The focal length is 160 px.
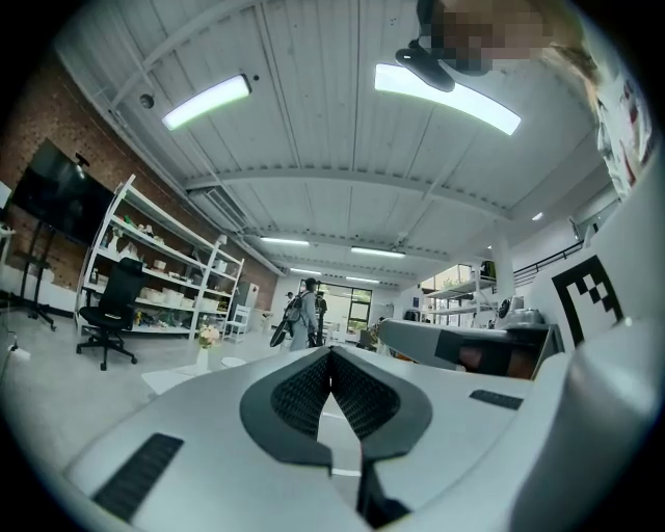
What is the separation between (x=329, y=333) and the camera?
14.654ft

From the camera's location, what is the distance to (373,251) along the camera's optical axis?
3.457 meters

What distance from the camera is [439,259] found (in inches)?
142.76

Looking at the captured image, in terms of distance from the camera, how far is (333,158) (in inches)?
72.94

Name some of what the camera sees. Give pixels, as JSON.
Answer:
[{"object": "office chair", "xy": [109, 313]}]

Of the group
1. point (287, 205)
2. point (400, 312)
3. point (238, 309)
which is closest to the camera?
point (287, 205)

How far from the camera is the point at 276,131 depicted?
1.524m

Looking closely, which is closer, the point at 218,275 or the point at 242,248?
the point at 218,275

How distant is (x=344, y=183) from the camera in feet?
6.554

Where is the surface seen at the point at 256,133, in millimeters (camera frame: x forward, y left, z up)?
(1538, 999, 1714)

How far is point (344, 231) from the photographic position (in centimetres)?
360.1

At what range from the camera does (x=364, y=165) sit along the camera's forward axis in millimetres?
1899

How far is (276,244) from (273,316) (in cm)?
293.9

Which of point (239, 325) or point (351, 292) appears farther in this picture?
point (351, 292)

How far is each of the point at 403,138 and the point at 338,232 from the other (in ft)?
8.022

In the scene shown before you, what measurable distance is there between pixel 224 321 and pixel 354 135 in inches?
169.26

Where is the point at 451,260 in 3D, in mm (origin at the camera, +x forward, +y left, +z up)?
(3530, -3012, 182)

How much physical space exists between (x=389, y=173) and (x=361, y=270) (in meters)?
3.982
